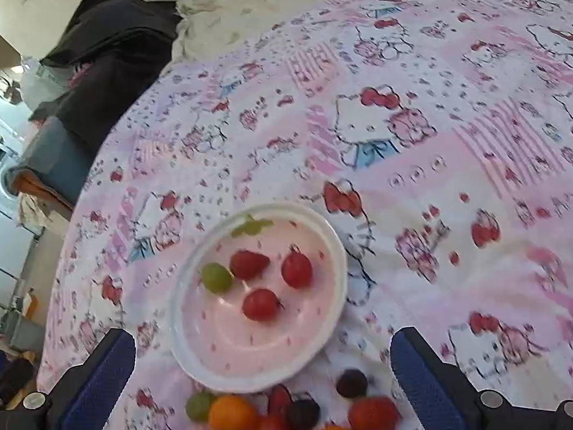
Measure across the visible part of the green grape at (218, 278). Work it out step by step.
Real size: about 3.6 cm
Edge pixels: (200, 270), (231, 285)
Apparent size = sqrt((231 - 200)^2 + (285 - 270)^2) = 34 px
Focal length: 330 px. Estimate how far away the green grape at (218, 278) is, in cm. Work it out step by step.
Distance = focal length * real size / apparent size = 330 * 3.6 / 34 = 34.9 cm
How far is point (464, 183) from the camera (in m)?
0.245
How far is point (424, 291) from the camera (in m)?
0.239
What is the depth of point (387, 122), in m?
0.334
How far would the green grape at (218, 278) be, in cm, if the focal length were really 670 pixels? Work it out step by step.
Distance = focal length * real size / apparent size = 670 * 3.6 / 34 = 70.9 cm
